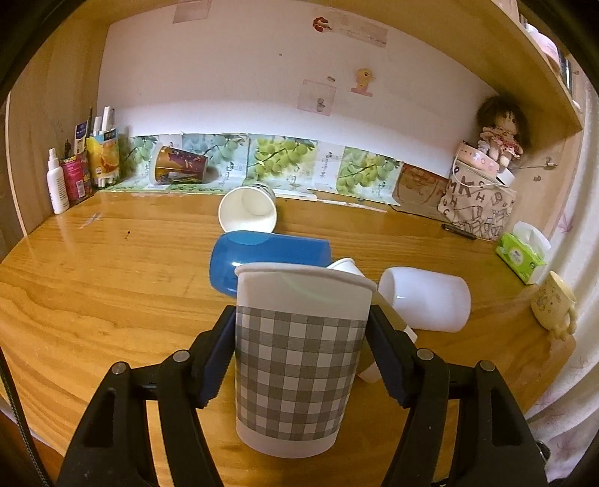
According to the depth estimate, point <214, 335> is 84 mm from the camera.
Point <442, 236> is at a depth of 428 mm.
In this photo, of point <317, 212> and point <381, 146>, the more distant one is point <381, 146>.
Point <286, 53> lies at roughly 339 mm from the camera.
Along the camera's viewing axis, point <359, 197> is 508 mm out.
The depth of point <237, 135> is 432 mm.
